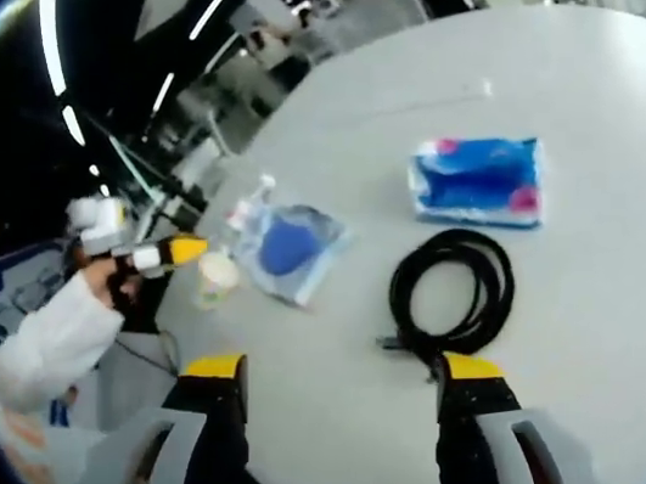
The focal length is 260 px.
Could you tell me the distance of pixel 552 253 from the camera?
0.145 m

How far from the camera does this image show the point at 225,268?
1.270 ft

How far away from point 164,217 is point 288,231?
61.17 inches

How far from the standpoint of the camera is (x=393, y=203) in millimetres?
283

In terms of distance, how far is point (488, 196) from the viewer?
0.203 m

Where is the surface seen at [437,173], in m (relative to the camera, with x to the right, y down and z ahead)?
(0.113, -0.069, 0.232)

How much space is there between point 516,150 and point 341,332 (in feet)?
0.784

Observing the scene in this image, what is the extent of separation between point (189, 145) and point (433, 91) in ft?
16.892

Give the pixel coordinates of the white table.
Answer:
(614, 139)

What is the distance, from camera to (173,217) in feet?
5.085

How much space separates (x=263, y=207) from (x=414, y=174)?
267mm

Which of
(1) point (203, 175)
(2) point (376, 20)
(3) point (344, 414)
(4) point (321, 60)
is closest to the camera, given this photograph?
(3) point (344, 414)

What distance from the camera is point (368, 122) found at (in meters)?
0.414

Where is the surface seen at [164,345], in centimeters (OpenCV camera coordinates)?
(-37.2, 24.1, 48.3)

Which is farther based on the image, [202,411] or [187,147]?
[187,147]

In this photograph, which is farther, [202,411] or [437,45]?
[437,45]

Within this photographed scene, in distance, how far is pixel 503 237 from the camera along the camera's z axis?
7.20 inches

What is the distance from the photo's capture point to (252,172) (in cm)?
63.4
